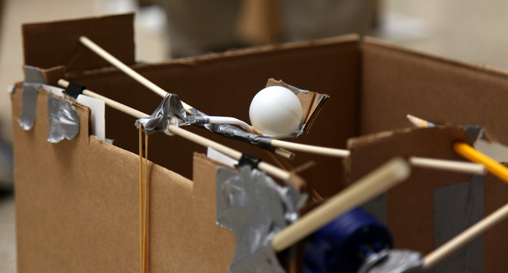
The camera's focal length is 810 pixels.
<question>For a two-finger grasp, how wide is the thin wooden stick at (188, 134)?</question>
<answer>0.5 centimetres</answer>
<question>Jaw opening for the white ping pong ball at (275, 111)?</question>
<answer>4.1 centimetres</answer>
<question>How far back from the lens is the thin wooden stick at (188, 134)?</question>
<answer>57.1 centimetres</answer>
<question>Could you estimate how far the white ping pong ball at (275, 111) is from the camera?</question>
<answer>62.3 centimetres</answer>
